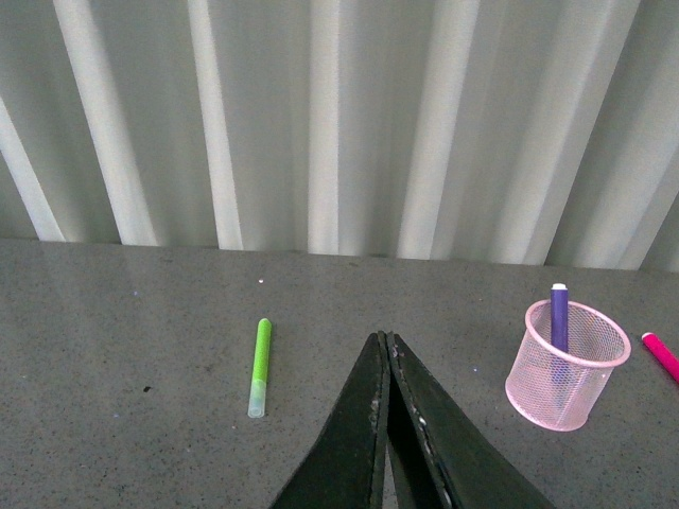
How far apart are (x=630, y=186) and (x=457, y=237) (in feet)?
0.823

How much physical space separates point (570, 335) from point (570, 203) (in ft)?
0.947

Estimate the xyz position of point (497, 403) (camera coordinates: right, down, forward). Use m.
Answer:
(0.162, 0.147, 0.433)

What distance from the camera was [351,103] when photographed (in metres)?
0.544

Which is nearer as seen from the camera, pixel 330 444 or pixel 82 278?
pixel 330 444

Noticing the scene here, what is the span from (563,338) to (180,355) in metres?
0.400

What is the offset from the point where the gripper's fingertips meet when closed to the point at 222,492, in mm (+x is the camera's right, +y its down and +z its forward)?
(-104, 167, 239)

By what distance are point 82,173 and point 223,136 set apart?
0.824 ft

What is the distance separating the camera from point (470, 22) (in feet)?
1.589

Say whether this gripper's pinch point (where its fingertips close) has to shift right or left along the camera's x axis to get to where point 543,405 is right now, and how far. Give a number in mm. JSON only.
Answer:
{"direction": "right", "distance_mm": 185}

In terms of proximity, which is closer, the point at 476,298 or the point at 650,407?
the point at 650,407

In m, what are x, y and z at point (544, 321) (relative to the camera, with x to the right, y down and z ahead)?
(0.208, 0.062, 0.426)

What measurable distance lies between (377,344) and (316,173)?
0.538 metres

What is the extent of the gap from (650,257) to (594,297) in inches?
7.37

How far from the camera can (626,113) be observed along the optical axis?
0.572 m

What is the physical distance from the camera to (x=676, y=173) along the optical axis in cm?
58.3

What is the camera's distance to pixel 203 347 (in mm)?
483

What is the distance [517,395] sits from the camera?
1.390ft

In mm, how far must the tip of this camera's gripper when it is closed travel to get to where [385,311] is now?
460

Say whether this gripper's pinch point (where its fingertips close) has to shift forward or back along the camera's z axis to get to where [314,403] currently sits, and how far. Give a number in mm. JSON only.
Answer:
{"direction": "forward", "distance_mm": 321}

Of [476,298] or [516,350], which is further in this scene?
[476,298]

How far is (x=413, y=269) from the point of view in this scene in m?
0.651

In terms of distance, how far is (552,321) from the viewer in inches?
16.36

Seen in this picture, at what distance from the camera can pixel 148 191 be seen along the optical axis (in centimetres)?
61.9

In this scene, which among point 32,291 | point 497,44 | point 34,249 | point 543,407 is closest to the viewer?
point 543,407

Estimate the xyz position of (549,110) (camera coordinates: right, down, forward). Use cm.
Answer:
(28.1, -20.1, 56.4)

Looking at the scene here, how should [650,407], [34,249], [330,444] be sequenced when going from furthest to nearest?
[34,249], [650,407], [330,444]
